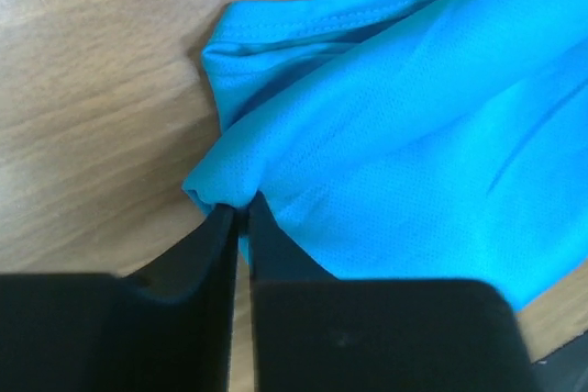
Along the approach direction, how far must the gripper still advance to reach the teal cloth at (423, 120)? 2.5 centimetres more.
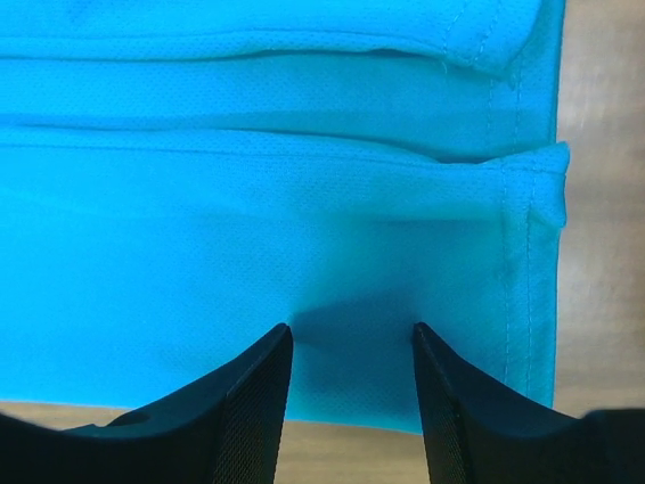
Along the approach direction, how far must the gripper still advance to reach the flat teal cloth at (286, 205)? 2.4 centimetres more.
